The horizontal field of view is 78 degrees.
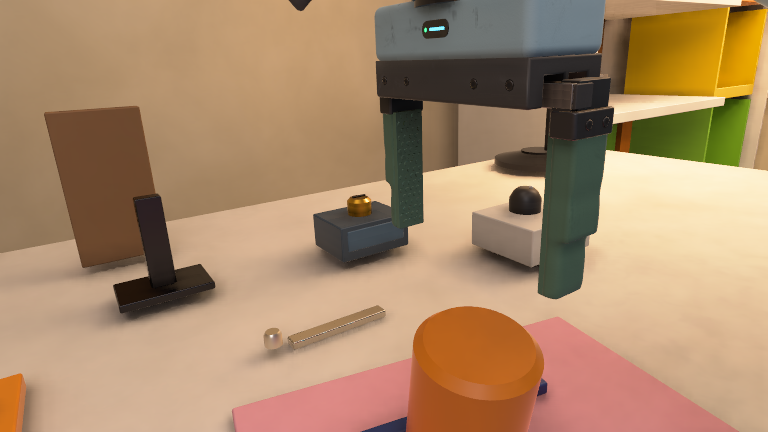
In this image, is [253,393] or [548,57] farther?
[253,393]

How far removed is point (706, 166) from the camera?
3.455 feet

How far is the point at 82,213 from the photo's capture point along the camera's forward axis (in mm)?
591

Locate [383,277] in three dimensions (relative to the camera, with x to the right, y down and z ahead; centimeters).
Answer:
(-0.1, 7.3, 56.9)

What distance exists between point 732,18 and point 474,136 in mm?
1244

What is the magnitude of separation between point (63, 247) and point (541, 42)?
770 mm

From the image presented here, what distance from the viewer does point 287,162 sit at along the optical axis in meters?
1.473

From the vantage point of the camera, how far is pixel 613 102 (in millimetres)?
1679

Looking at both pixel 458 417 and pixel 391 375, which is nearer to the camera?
pixel 458 417

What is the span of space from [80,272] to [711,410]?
691mm

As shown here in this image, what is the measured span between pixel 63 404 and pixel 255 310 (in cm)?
18.1

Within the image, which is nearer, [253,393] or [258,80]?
[253,393]

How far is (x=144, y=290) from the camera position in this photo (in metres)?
0.515

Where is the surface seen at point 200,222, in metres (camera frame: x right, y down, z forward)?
(-0.311, 0.011, 0.809)

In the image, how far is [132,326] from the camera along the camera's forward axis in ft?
1.581

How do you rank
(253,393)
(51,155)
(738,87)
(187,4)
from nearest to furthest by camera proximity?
(253,393) < (51,155) < (187,4) < (738,87)

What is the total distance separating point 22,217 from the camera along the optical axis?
3.728 feet

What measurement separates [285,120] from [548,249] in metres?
1.319

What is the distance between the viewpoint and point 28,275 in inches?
24.38

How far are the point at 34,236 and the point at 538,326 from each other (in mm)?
1227

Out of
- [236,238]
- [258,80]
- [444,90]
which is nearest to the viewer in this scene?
[444,90]

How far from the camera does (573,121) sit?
0.597 feet

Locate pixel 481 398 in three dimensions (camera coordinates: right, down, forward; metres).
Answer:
(0.047, 0.087, 0.229)
